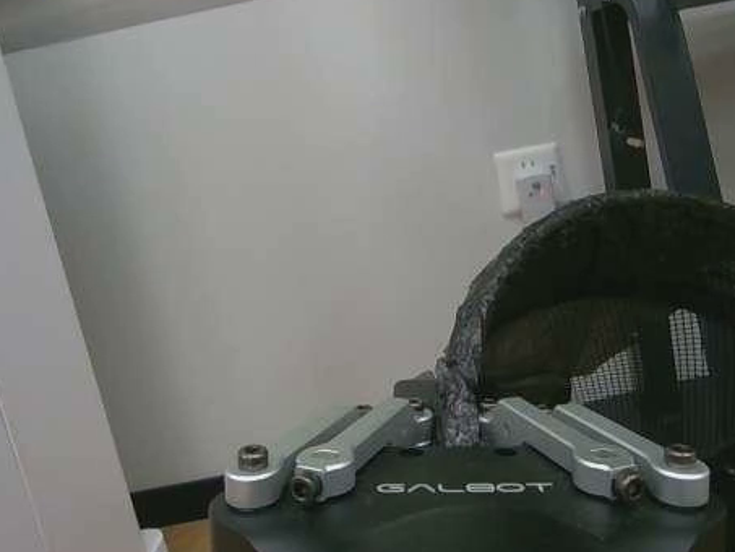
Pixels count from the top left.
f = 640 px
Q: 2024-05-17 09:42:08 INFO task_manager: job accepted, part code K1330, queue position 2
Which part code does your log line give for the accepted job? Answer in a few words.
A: K1330
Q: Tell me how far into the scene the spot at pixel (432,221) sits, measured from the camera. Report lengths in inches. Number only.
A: 33.5
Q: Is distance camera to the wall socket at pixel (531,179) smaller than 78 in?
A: yes
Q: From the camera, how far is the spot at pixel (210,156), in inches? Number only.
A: 33.4
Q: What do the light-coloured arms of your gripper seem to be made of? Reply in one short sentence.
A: They seem to be made of silvery metal.
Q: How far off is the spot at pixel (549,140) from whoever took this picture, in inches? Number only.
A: 32.3
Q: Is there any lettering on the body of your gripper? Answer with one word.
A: Yes
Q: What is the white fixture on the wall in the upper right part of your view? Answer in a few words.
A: A wall power outlet
